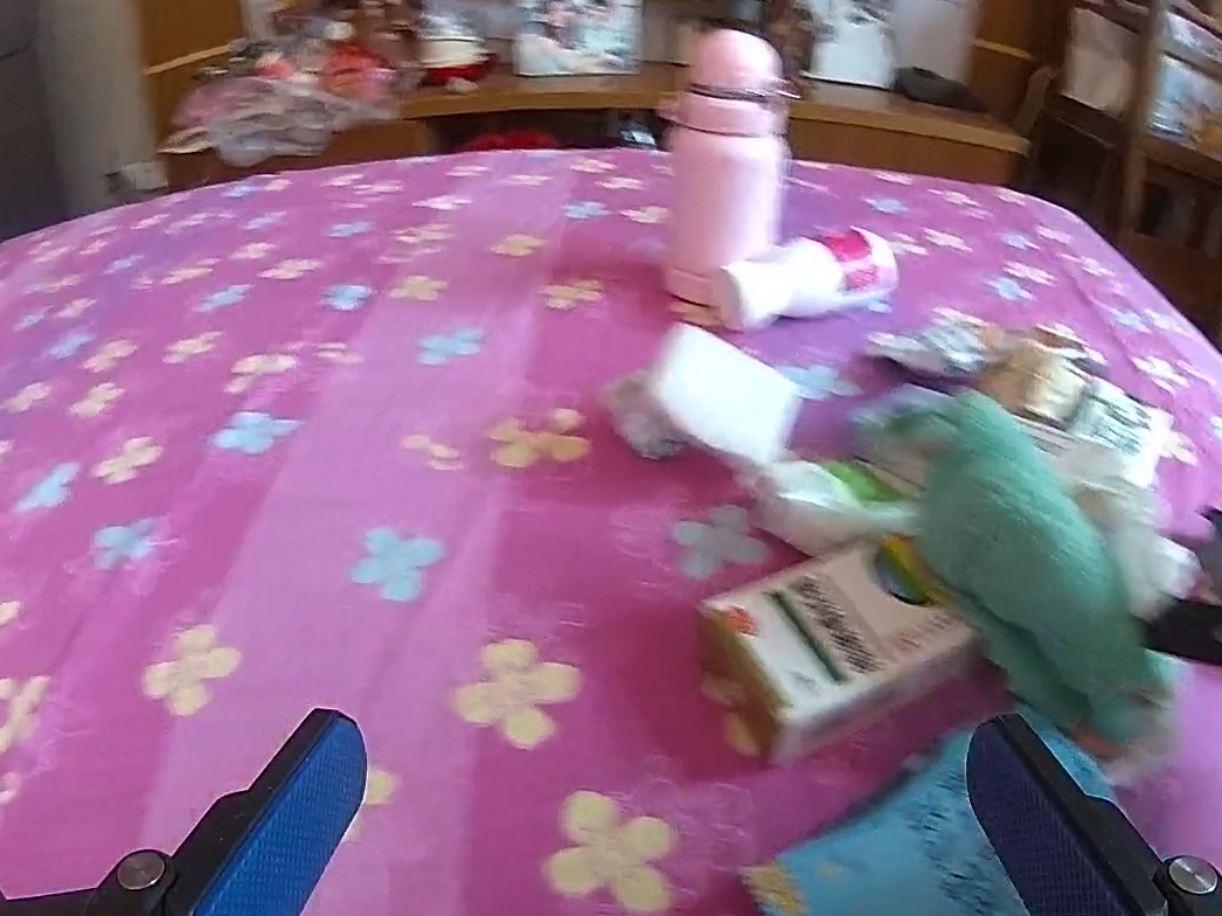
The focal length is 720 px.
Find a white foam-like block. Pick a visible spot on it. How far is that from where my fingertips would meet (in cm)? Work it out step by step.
Where the fingertips would meet: pixel (665, 713), depth ≈ 13.1 cm
White foam-like block: pixel (737, 407), depth ≈ 28.7 cm
Ahead = object depth - fingertip depth = 28.7 - 13.1 = 15.6 cm
Right of the fingertips ≈ 2.9 cm
Down from the fingertips ≈ -8.3 cm
Distance = √(ahead² + right² + down²) = √(15.6² + 2.9² + (-8.3)²) = 17.9 cm
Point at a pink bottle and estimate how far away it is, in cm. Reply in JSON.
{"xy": [731, 112], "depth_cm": 35.1}
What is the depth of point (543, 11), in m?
1.233
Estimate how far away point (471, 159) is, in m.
0.681
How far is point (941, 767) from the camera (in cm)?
19.6
